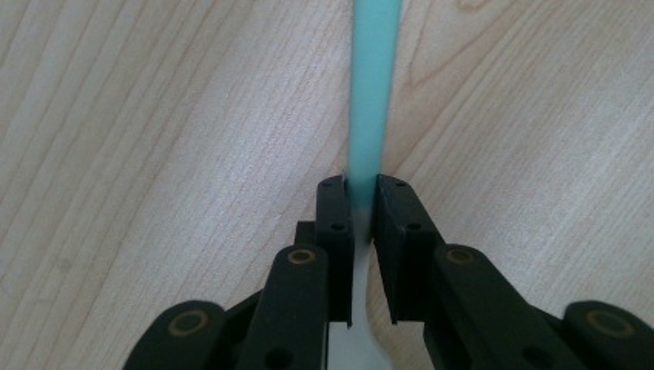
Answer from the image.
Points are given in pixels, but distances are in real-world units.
dist pixel (168, 221) to pixel (221, 59) - 57 millimetres
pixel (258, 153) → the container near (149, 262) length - no container in this image
distance from the teal strip near (372, 85) to pixel (465, 193) - 49 millimetres
pixel (551, 151) camera distance - 106 millimetres
